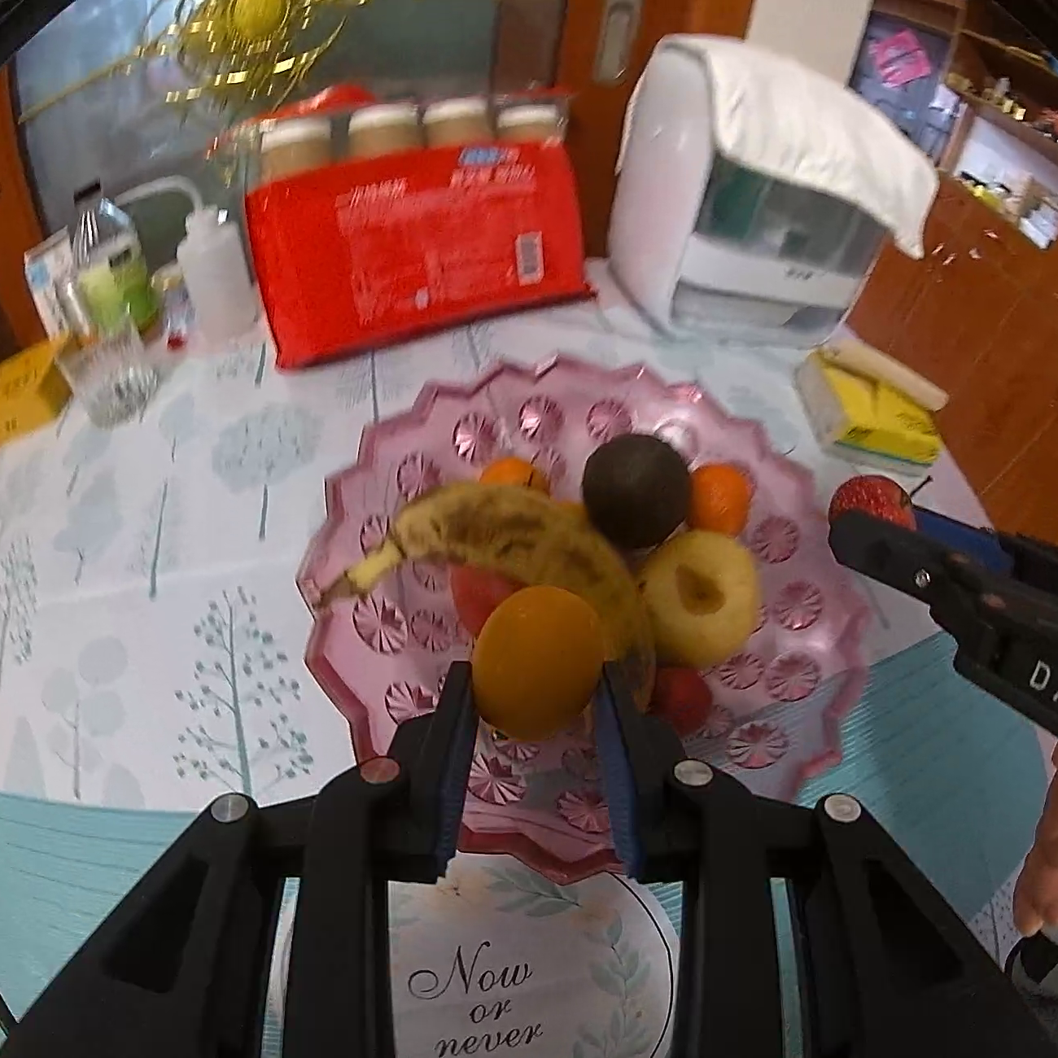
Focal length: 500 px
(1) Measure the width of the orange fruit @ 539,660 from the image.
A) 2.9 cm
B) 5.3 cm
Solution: A
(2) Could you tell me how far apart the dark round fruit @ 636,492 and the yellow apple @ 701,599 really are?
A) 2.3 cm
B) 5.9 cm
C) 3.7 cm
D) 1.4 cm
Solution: B
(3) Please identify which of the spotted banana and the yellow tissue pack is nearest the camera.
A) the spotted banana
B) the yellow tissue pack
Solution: A
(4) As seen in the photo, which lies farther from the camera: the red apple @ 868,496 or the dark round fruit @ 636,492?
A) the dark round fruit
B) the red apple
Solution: A
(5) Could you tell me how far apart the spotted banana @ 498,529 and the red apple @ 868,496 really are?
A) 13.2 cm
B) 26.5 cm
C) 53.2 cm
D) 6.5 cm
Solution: A
